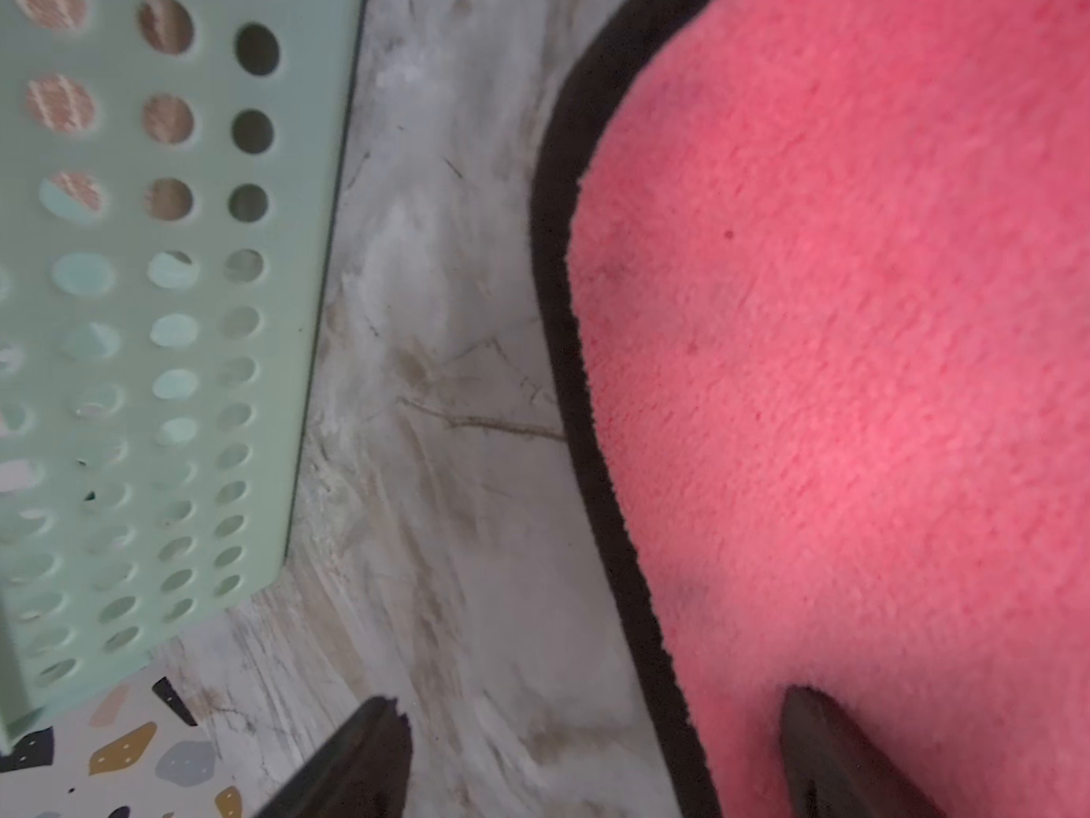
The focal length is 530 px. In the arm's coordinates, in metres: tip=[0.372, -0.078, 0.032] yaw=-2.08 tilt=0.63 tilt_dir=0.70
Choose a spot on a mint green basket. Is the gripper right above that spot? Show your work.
Mint green basket: pixel (98, 87)
Going straight down, the gripper lands at: (649, 648)
Offset right in the image ~ -0.072 m
Offset up in the image ~ 0.097 m
Image right, in the arm's axes = (cos(yaw), sin(yaw)) = (cos(-2.08), sin(-2.08)) = (-0.487, -0.873)
Image up, in the arm's axes = (-sin(yaw), cos(yaw)) = (0.873, -0.487)
Move = offset right * image right + offset up * image up = -0.072 * (-0.487, -0.873) + 0.097 * (0.873, -0.487) = (0.120, 0.016) m
New position = tip + move = (0.372, -0.078) + (0.120, 0.016) = (0.492, -0.062) m
Length of the move = sqrt(0.120**2 + 0.016**2) = 0.121 m
Lined up (within 0.02 m)? 0.121 >= 0.02, so no
